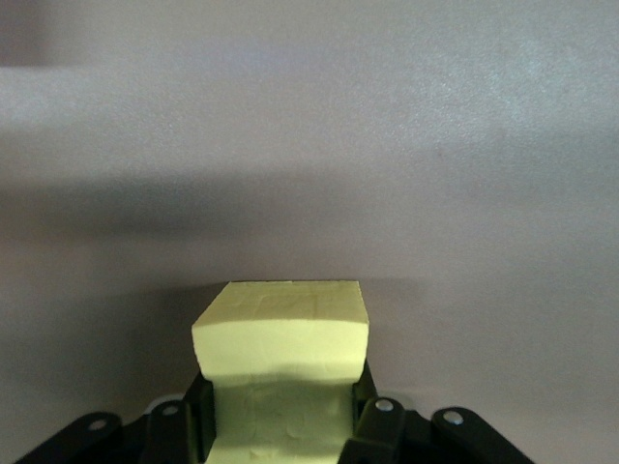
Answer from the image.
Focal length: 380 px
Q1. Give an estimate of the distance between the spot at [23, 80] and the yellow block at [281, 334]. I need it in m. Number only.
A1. 0.167

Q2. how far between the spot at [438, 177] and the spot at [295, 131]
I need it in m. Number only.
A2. 0.068

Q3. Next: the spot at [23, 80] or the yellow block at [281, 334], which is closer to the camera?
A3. yellow block at [281, 334]

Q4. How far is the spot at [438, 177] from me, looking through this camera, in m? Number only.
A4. 0.170

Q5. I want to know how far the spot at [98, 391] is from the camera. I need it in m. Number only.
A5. 0.204

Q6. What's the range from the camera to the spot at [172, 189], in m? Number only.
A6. 0.178

